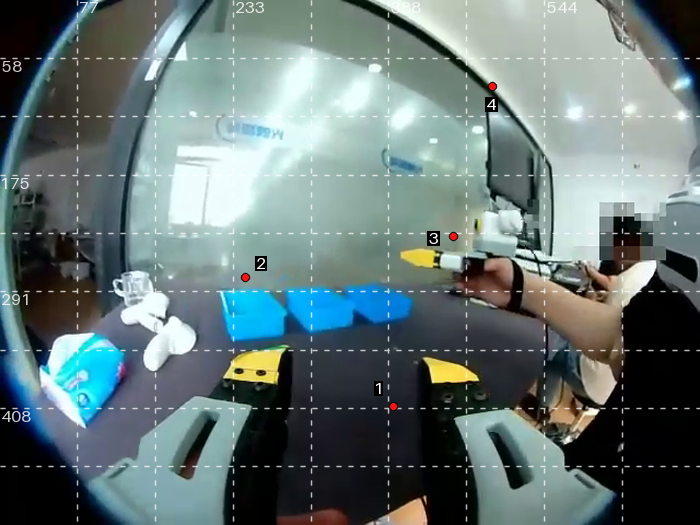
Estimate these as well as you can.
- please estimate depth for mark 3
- 48 inches
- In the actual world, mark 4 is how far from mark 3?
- 60 inches
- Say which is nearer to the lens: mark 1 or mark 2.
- mark 1
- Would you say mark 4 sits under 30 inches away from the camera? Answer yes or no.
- no
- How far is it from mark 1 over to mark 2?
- 24 inches
